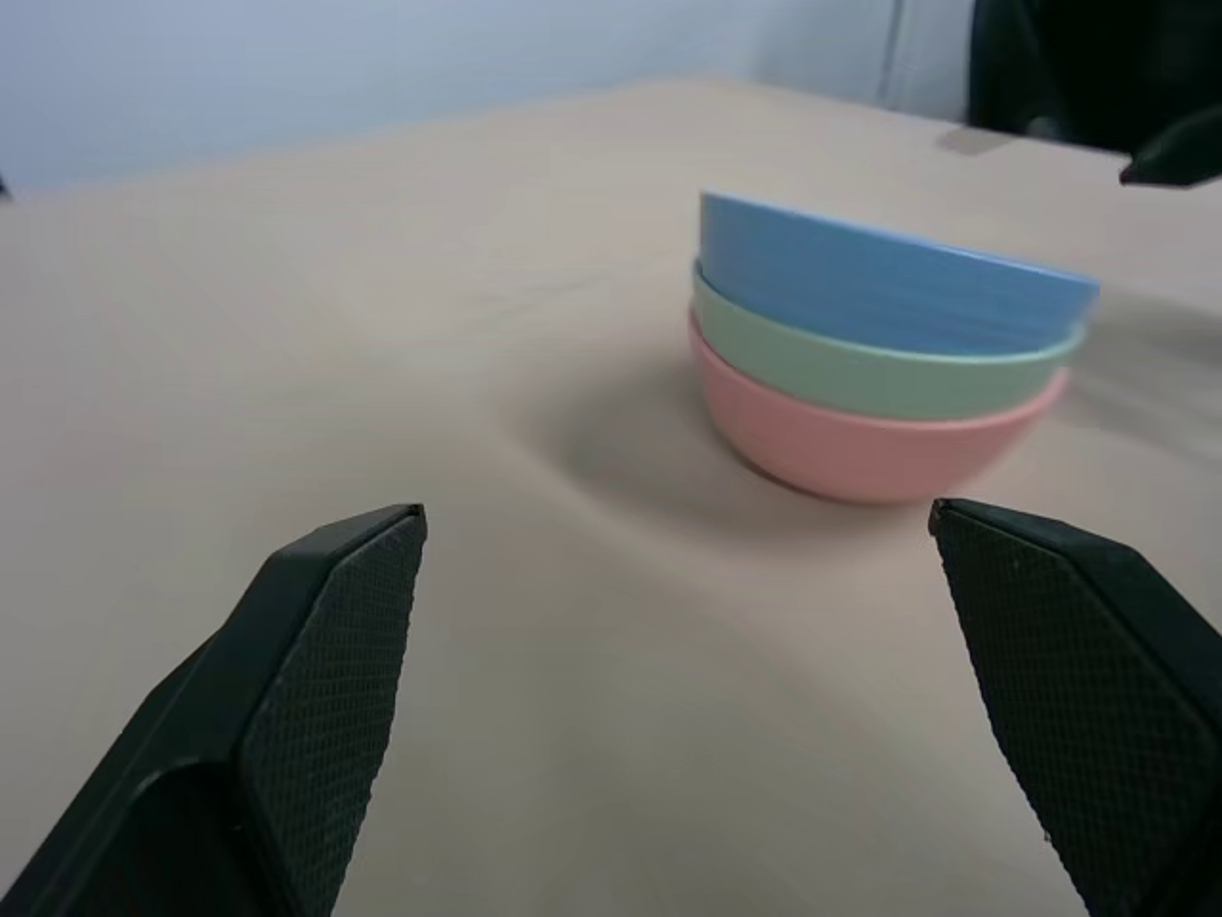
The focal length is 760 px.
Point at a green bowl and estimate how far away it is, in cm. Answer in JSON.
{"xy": [821, 371], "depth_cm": 23.4}
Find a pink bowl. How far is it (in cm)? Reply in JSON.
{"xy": [833, 453], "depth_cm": 24.9}
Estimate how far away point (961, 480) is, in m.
0.259
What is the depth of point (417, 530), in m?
0.100
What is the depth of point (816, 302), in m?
0.226
